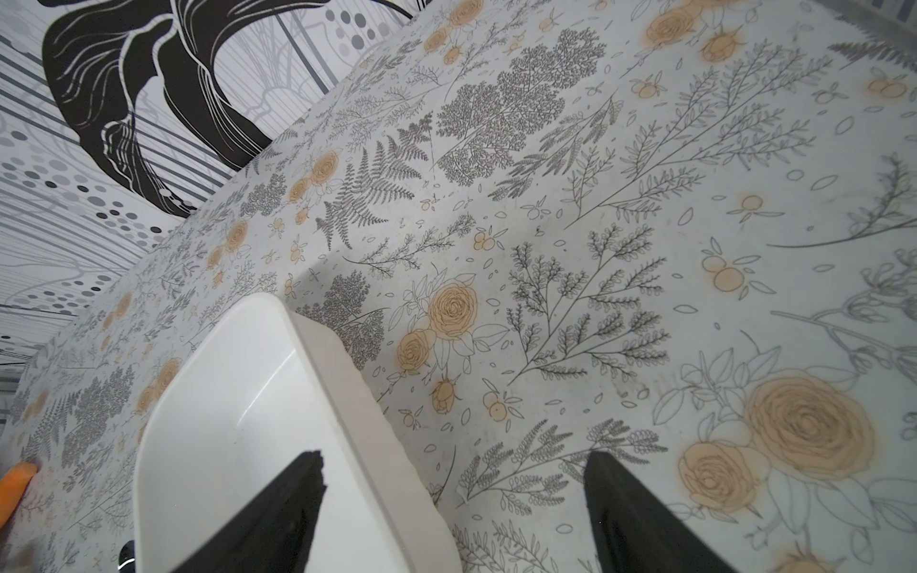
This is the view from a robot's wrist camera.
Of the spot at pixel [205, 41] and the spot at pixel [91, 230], the spot at pixel [91, 230] is lower.
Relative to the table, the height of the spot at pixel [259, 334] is 38 millimetres.
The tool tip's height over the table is 100 millimetres.
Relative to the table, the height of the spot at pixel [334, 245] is 0 millimetres.
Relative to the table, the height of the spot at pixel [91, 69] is 149 millimetres.
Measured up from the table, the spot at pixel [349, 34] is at 24 millimetres.
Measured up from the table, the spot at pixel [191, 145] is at 51 millimetres.
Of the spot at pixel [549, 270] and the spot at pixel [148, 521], the spot at pixel [549, 270] is lower.
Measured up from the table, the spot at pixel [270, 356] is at 18 millimetres.
